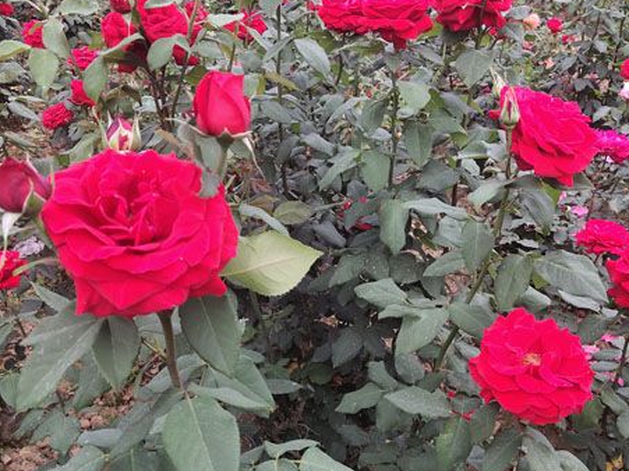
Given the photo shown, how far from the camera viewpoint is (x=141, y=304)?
69cm

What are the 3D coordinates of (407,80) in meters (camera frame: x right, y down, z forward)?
(0.28, -0.47, 1.72)

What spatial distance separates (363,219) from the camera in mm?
1896

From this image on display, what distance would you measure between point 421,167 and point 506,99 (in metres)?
0.65

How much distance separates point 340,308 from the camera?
2030 millimetres

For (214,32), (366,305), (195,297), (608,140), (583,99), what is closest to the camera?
(195,297)

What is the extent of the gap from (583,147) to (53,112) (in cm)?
202

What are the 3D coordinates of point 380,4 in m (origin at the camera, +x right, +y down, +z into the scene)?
(0.18, -0.62, 1.53)

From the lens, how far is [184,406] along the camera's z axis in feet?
2.90

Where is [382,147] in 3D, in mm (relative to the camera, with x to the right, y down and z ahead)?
(234, -304, 1961)

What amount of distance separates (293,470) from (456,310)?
0.57 meters

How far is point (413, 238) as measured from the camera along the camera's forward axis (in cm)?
188

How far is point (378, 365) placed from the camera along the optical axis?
1679 millimetres

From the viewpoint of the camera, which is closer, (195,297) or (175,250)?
(175,250)

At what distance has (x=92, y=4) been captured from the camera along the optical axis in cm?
148

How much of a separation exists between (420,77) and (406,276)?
0.63 meters

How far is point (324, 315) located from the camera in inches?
86.4

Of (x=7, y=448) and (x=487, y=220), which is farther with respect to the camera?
(x=7, y=448)

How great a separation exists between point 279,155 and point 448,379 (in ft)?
3.00

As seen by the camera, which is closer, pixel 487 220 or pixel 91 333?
pixel 91 333

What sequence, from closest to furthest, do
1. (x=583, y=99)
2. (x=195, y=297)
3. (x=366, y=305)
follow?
(x=195, y=297), (x=366, y=305), (x=583, y=99)

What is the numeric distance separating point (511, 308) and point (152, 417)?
83 centimetres

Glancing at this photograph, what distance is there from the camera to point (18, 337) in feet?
8.44
